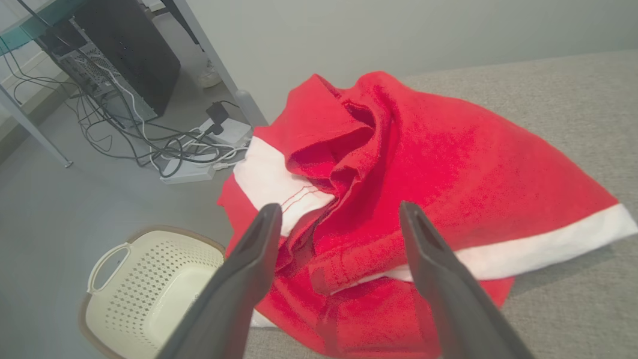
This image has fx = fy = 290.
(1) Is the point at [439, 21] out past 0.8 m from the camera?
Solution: Nope.
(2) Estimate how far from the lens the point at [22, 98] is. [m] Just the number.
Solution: 1.60
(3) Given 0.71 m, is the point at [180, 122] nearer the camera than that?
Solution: Nope.
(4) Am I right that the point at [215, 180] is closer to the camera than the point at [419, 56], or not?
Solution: Nope.
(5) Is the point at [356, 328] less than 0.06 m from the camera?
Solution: Nope.
